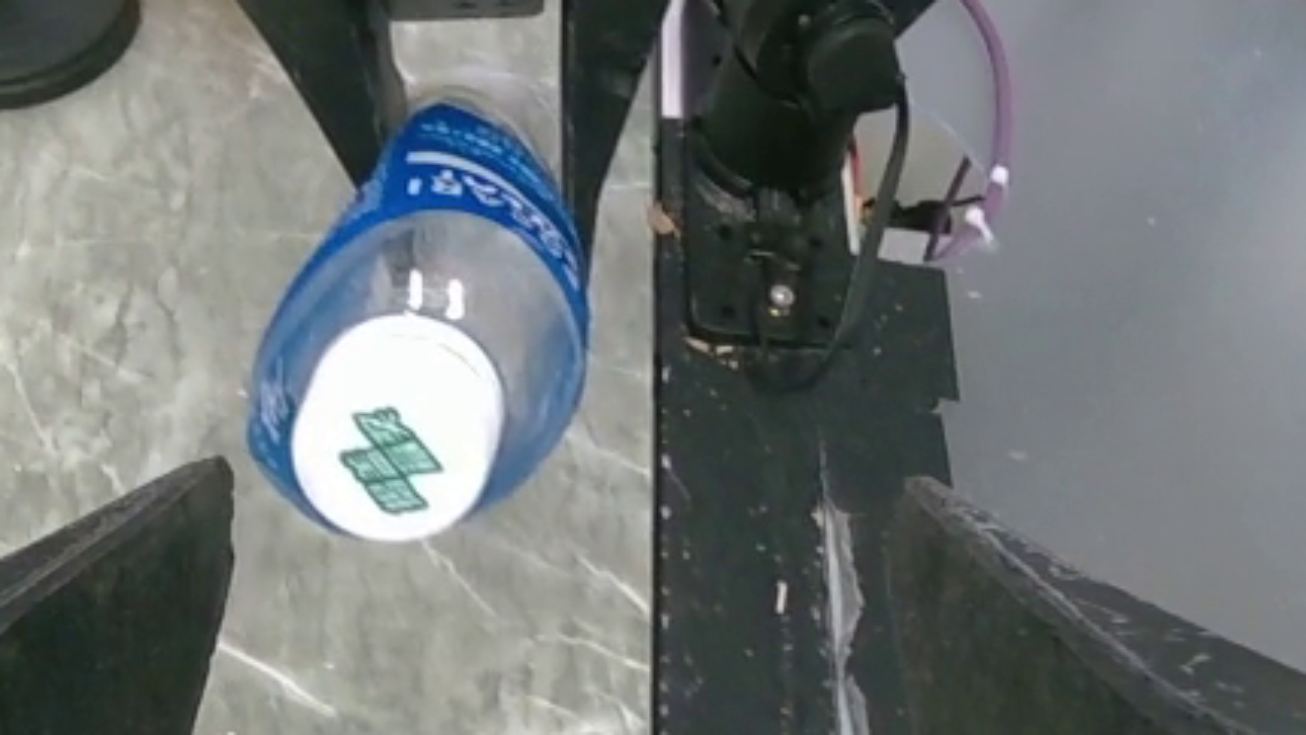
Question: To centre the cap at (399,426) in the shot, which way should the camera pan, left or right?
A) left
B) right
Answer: A) left

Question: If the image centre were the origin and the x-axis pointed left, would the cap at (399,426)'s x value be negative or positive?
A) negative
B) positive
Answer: B) positive

